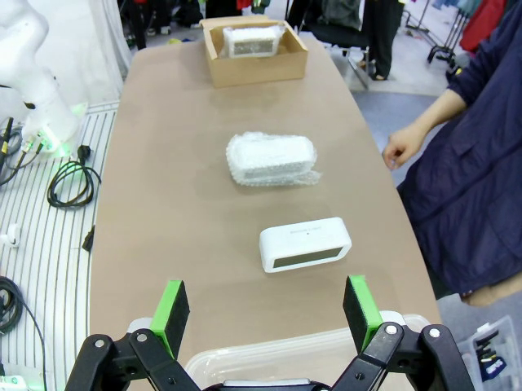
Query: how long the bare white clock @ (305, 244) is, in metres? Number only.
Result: 0.136
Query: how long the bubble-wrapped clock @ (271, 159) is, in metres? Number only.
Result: 0.154
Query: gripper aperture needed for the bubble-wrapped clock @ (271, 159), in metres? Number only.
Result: 0.098
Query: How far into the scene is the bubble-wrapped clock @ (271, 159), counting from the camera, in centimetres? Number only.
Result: 49.6
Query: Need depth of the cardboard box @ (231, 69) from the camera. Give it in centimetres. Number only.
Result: 67.1
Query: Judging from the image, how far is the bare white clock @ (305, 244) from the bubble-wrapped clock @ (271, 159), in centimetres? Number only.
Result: 16.0
